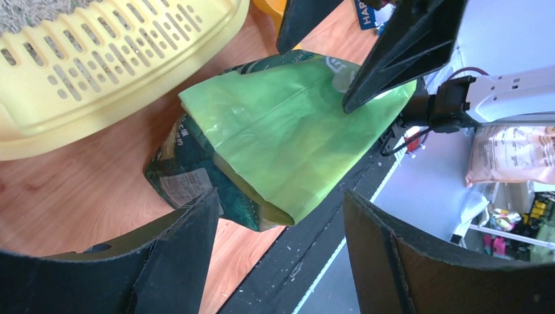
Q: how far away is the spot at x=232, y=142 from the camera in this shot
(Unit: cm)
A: 17.1 centimeters
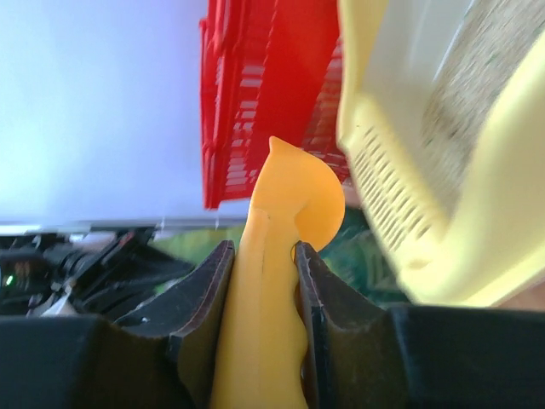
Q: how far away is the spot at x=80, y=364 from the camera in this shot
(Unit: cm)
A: 3.3 centimeters
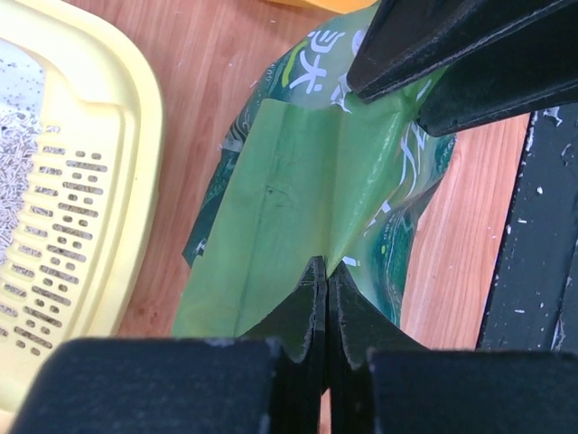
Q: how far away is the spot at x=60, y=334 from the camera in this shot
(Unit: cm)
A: 23.5 centimeters
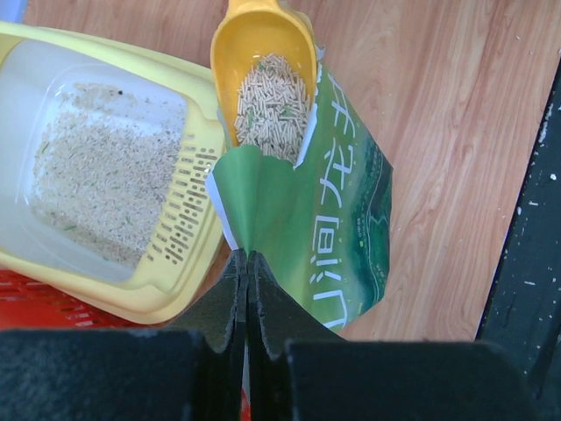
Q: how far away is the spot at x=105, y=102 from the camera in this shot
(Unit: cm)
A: 50.7 centimeters
